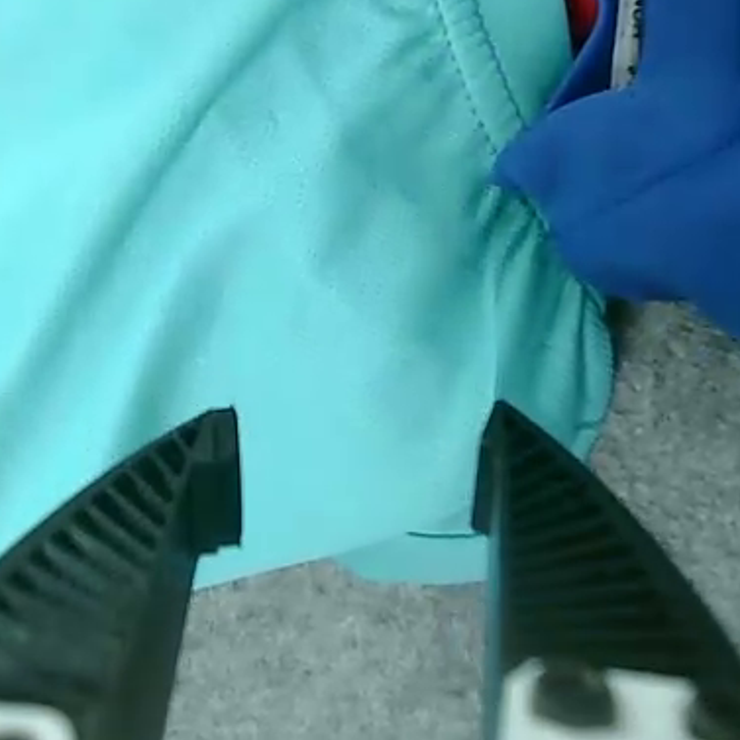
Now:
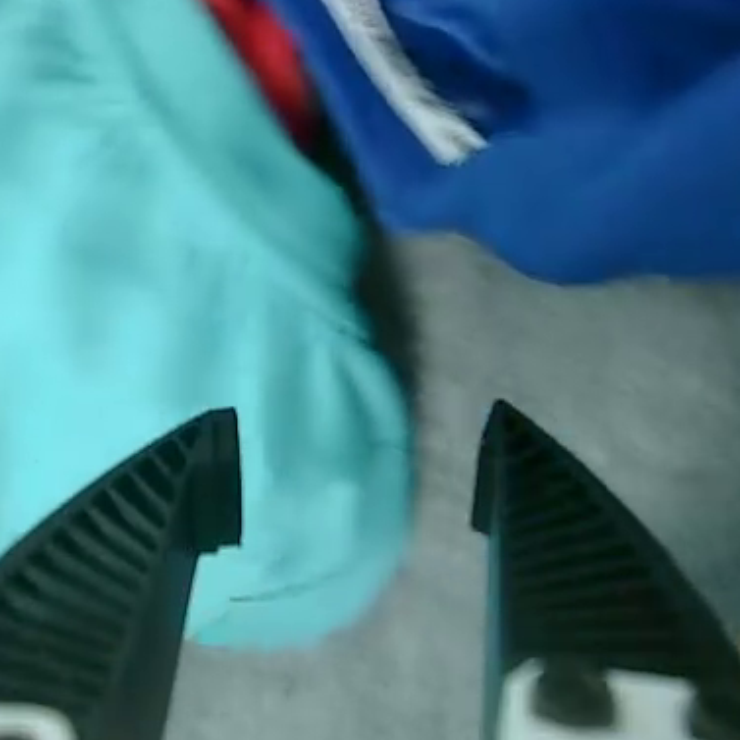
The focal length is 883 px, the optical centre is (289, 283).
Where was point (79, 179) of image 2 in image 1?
[374, 72]
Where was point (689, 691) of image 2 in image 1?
on the gripper
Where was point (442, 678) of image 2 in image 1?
hidden
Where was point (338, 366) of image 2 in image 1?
[579, 330]
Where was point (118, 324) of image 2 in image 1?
[376, 236]
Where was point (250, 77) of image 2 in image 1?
[568, 7]
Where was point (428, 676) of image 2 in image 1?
hidden
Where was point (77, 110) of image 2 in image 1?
out of view
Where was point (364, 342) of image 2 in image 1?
[606, 315]
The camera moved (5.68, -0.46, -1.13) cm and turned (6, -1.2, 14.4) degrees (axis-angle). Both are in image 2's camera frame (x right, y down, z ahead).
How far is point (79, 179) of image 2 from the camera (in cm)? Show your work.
Same point in image 1: (374, 72)
Lens distortion: small
Without the rotation = (374, 72) rotated by (-6, 1.2, -14.4) degrees = (348, 150)
Shift in x = 348 − 79 = 269 px
Pixels from centre = 348 − 289 = 59 px
Depth = (focal length × move right − pixels from centre × move ahead) ÷ shift = (883 × 5.68 − 59 × (-1.13)) ÷ 269 = (5015.44 − (-66.67)) ÷ 269 = 5082.11 ÷ 269 = 18.9 cm
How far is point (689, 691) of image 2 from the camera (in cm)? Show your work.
Same point in image 1: it moves with the camera, so can't triangulate
Depth ≈ 7.7 cm
